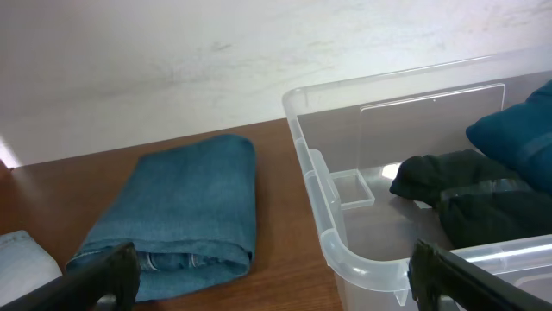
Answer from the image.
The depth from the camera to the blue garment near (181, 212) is 12.5in.
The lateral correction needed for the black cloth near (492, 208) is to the right.
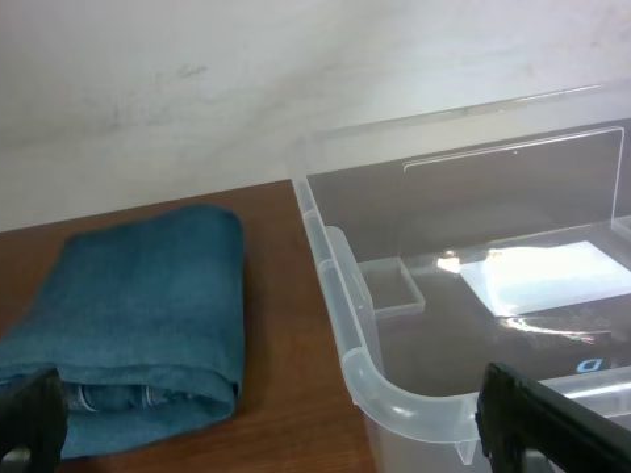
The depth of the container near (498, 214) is 15.4in.
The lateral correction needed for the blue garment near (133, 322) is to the left.
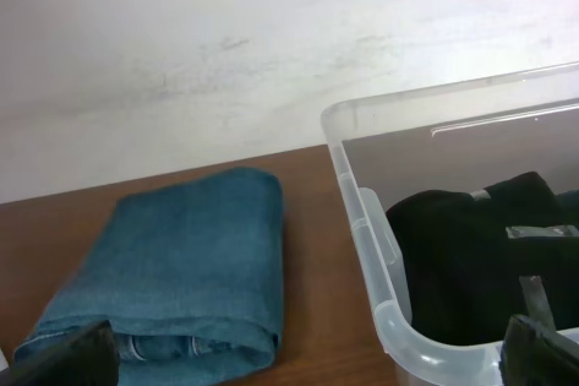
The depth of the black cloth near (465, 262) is 9.8in.
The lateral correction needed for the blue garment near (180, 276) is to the left.
